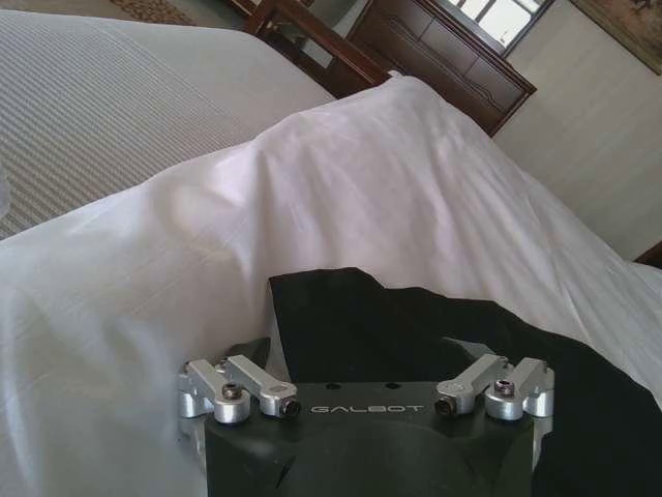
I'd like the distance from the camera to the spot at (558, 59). 276.7 centimetres
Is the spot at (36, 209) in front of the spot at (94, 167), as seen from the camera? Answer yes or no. yes
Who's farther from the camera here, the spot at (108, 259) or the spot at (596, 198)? the spot at (596, 198)
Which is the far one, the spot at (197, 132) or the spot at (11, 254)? the spot at (197, 132)
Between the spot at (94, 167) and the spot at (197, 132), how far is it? 20.9 centimetres
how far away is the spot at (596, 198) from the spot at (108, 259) 359.7 centimetres
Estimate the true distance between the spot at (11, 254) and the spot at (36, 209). 26.9 centimetres
